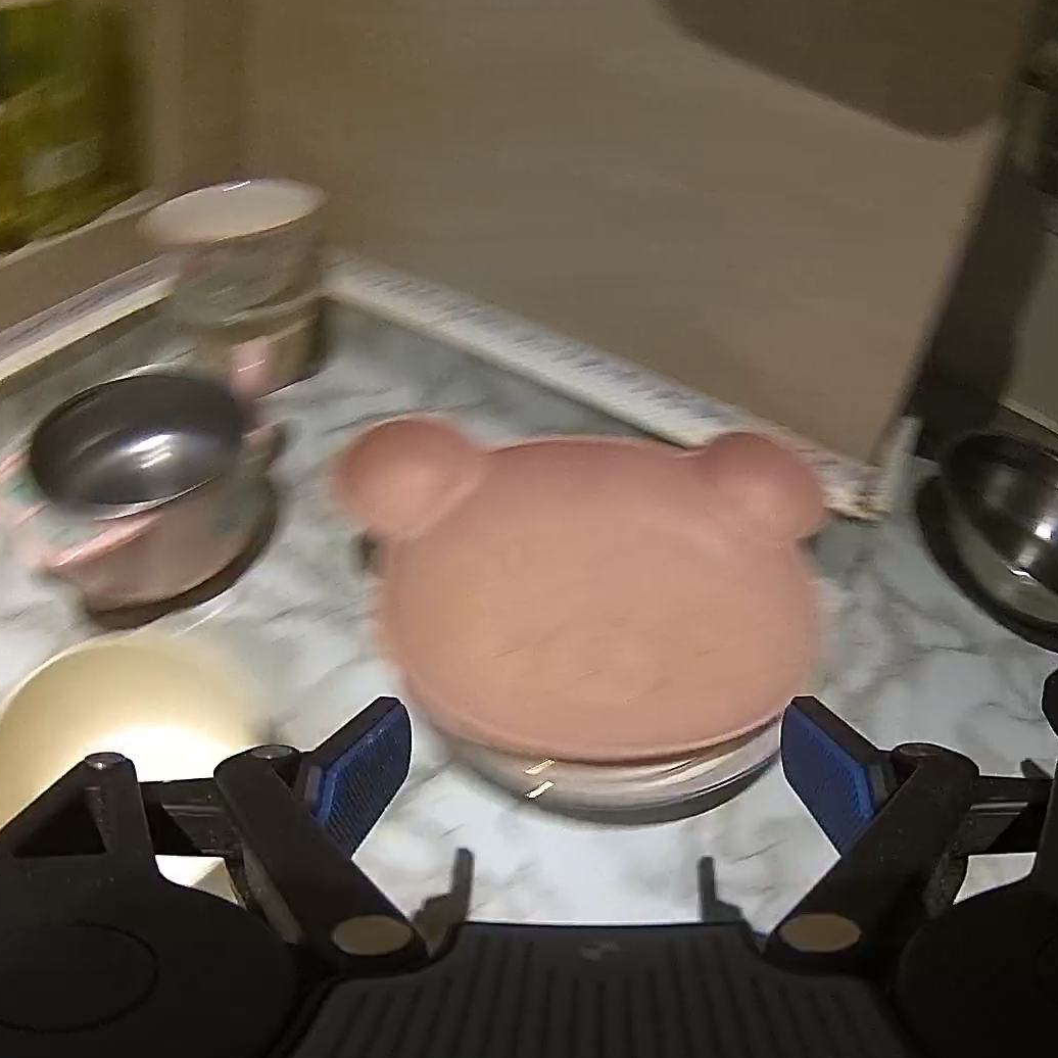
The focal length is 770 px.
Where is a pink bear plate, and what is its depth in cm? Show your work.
Position in the image: (596, 593)
Edge pixels: (376, 584), (817, 604)
Apparent size = sqrt((817 - 376)^2 + (604 - 584)^2) = 441 px
True size: about 20.1 cm
Depth = focal length * true size / apparent size = 770 * 20.1 / 441 = 35.1 cm
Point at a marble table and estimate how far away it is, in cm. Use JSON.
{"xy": [882, 695], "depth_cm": 39.2}
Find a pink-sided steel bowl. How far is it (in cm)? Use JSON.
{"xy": [142, 481], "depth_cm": 35.9}
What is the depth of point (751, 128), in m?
0.333
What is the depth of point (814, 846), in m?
0.318
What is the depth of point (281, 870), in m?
0.069
